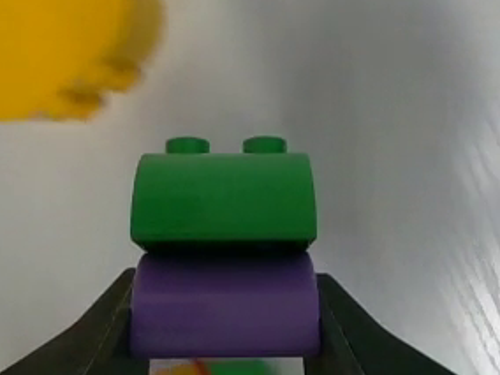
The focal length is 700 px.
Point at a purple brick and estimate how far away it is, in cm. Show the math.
Location: (196, 305)
Edge pixels: (132, 305), (317, 305)
Size in the image = 317 - 132 = 185 px
Real size ≈ 3.1 cm
Depth = focal length · real size / size in the image = 700 · 3.1 / 185 = 11.7 cm
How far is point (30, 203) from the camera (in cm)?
23.4
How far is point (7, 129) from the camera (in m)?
0.233
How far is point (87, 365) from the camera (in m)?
0.093
